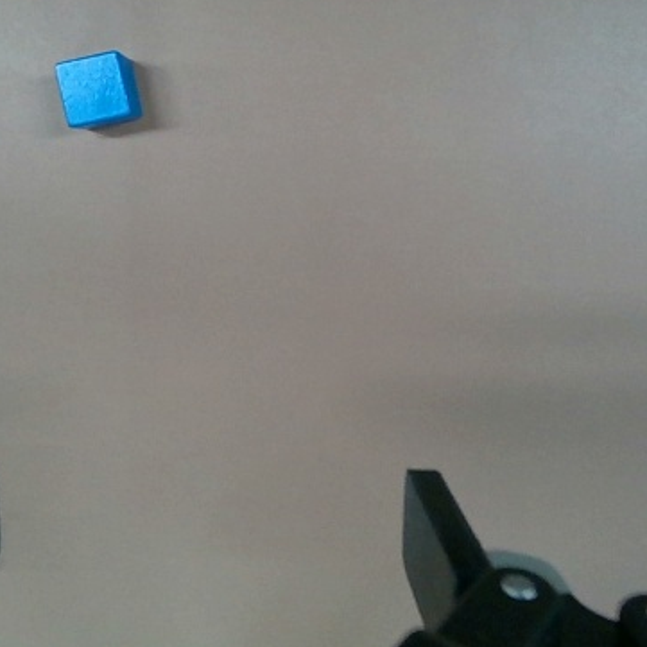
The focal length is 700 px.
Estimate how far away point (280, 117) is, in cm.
56.1
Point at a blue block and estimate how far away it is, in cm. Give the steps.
Location: (95, 83)
Endpoints: (61, 98), (134, 82)
Apparent span = √((134 − 61)² + (98 − 82)²) = 75 px
Physical span ≈ 5.6 cm
Distance from the camera = focal length × physical span ÷ apparent span = 700 × 5.6 ÷ 75 = 52.3 cm
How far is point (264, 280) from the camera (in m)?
0.577
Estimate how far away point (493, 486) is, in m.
0.592
